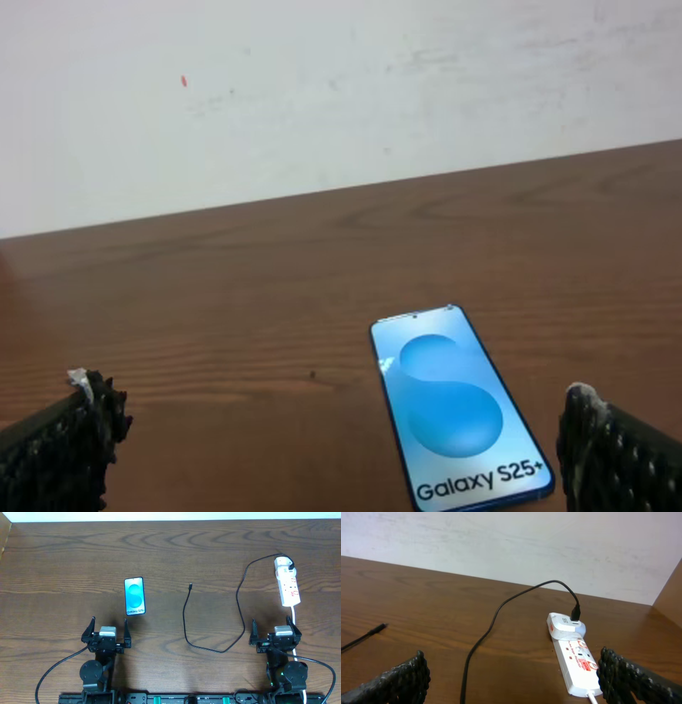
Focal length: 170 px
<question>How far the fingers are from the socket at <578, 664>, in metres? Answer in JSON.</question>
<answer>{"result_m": 0.240}</answer>
